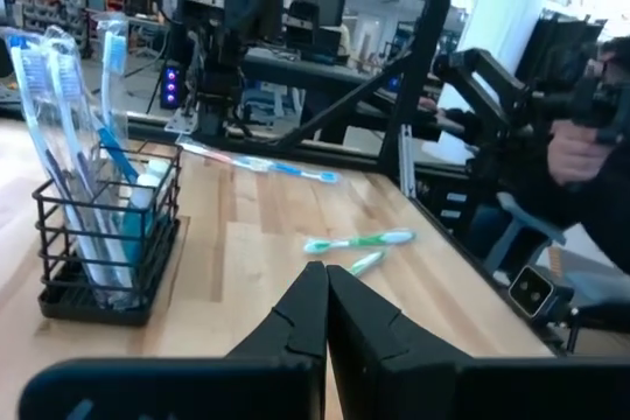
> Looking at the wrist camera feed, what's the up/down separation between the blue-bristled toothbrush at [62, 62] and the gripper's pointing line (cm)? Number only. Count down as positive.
-6.5
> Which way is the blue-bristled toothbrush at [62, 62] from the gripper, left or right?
left
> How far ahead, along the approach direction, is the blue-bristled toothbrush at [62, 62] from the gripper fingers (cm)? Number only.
16.3
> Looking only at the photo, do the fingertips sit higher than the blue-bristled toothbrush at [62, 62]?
no
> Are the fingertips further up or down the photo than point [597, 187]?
down
